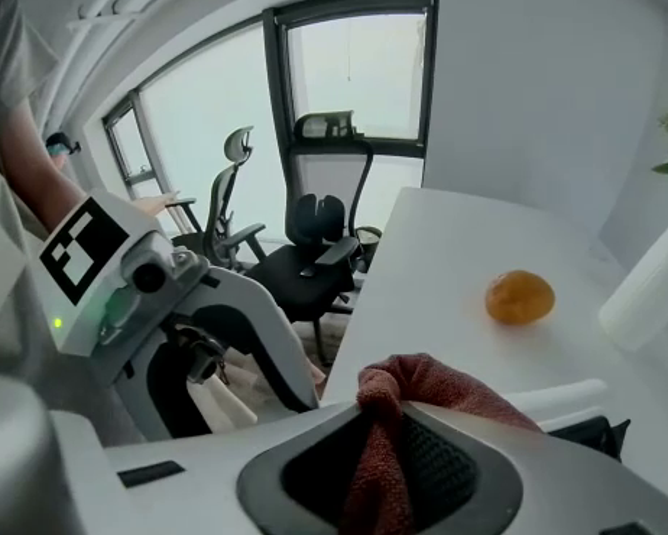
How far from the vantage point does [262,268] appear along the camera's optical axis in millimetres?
1176

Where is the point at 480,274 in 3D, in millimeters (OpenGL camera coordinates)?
(231, -6, -296)

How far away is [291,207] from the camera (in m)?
1.266

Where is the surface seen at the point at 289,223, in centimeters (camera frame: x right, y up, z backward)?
(-25.5, 25.3, -127.7)

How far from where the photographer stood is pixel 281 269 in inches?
45.16

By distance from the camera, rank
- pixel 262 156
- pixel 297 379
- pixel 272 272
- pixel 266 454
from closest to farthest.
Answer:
pixel 266 454, pixel 297 379, pixel 272 272, pixel 262 156

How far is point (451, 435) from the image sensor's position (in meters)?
0.057

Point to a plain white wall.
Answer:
[545, 84]

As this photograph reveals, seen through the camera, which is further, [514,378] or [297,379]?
[514,378]

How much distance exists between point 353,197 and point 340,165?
372 millimetres

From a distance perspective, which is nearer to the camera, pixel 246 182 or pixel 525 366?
pixel 525 366

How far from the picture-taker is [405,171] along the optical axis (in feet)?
4.182

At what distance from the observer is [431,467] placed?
2.42 inches

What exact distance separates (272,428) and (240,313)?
71 mm

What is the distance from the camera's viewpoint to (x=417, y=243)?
380 mm

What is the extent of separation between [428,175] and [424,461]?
3.846 ft

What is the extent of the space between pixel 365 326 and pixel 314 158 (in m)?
1.387

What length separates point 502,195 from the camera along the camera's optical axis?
2.829ft

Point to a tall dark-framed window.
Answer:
(357, 62)
